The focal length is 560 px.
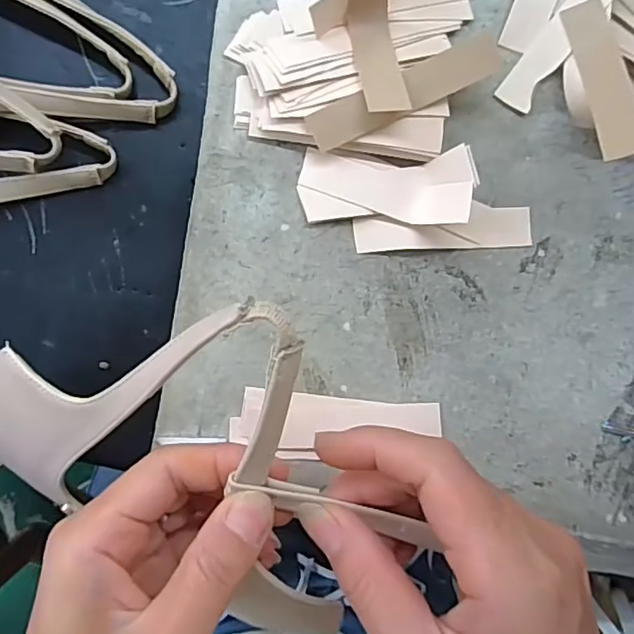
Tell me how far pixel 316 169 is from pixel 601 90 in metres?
0.128

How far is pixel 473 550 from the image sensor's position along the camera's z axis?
158 mm

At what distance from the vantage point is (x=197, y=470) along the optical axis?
19.1 centimetres

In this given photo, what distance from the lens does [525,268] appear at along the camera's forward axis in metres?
0.266

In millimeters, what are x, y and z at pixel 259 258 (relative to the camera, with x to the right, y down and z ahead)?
(-26, -27, 250)

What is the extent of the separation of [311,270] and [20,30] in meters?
0.188

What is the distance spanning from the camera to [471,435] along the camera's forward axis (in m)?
0.264

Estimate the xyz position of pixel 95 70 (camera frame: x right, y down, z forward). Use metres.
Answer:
(-0.109, -0.122, 0.265)

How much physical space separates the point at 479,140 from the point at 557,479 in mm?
160

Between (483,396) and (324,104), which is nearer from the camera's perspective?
(324,104)

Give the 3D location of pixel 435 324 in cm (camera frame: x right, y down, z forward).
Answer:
(5.4, 0.3, 26.1)

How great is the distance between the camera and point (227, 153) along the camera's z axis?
247mm

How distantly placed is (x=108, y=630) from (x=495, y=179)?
233mm

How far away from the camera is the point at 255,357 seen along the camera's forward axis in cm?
25.0

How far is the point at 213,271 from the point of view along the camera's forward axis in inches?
9.73

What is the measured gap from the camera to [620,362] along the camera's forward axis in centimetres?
27.3

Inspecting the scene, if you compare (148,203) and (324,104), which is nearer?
(324,104)

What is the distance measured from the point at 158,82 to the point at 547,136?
0.621ft

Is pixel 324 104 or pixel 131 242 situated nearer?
pixel 324 104

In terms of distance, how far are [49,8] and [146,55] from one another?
0.158 feet

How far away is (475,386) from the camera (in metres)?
0.263
